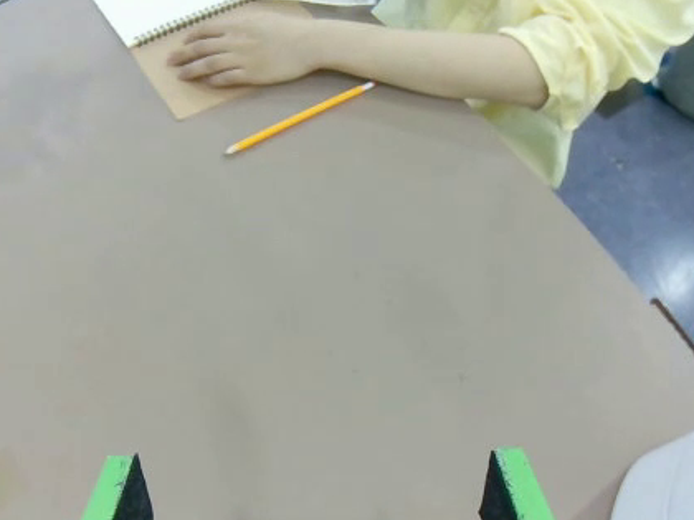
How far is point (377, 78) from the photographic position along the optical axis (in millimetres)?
620

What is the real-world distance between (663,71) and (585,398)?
1961 millimetres

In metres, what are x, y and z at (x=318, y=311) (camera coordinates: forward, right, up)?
(0.501, -0.024, -0.043)

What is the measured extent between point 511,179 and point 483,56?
0.129 meters

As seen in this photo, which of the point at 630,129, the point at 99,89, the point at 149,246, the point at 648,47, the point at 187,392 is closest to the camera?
the point at 187,392

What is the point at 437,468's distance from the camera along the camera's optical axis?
446 mm

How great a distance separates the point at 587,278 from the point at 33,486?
0.521 m

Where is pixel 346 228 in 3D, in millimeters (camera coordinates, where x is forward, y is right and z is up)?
(542, -1, 28)

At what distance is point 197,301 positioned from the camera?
0.496 metres

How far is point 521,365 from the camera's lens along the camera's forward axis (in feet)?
1.621

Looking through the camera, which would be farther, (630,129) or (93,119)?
(630,129)

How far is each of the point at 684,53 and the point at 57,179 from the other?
6.797 ft

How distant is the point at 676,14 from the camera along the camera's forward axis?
52.0 centimetres

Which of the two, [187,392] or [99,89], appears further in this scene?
[99,89]

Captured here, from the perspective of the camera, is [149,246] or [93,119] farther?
[93,119]

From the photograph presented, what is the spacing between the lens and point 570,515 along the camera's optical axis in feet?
1.423

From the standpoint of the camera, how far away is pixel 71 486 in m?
0.411

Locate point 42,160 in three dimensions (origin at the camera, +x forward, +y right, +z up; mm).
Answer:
(553, -308, 105)

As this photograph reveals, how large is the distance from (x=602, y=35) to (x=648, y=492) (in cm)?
43.3

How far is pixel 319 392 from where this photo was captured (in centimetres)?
46.8

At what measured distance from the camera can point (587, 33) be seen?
55.1 centimetres

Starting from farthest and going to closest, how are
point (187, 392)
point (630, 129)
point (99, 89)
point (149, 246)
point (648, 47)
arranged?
point (630, 129) > point (99, 89) > point (648, 47) > point (149, 246) > point (187, 392)

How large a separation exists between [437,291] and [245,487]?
0.232 m
